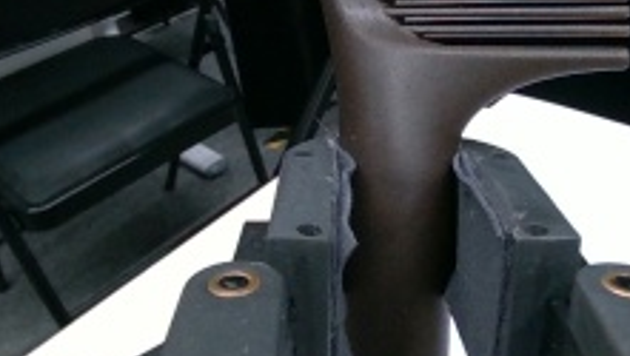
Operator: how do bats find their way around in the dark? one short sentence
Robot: Many bats use echolocation, making calls and listening for the echoes.
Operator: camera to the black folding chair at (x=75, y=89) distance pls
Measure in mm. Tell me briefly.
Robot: Somewhere near 1068 millimeters.
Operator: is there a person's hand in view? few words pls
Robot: no, no hand visible
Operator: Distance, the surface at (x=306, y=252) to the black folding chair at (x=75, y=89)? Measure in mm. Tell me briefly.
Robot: Best guess: 1079 millimeters.
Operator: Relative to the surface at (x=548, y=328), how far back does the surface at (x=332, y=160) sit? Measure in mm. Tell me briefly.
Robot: About 22 millimeters.
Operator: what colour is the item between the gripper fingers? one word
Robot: brown
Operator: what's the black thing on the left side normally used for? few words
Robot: sitting on
